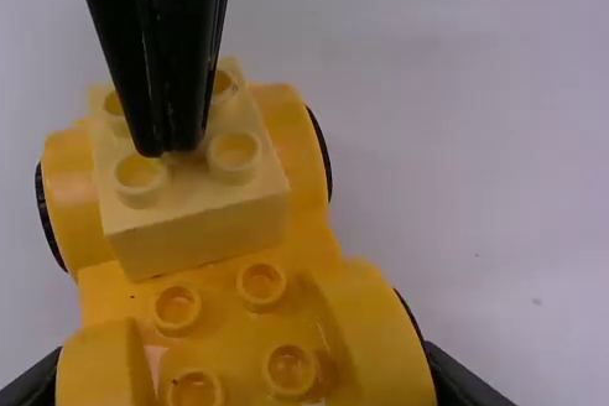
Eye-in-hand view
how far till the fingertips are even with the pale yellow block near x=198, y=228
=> About 0.7 centimetres.
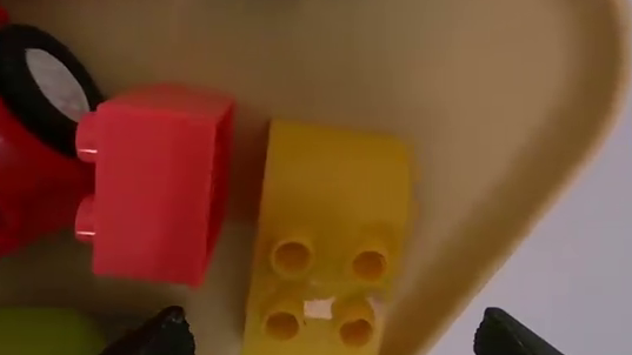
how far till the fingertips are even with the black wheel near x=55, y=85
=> About 1.4 centimetres.
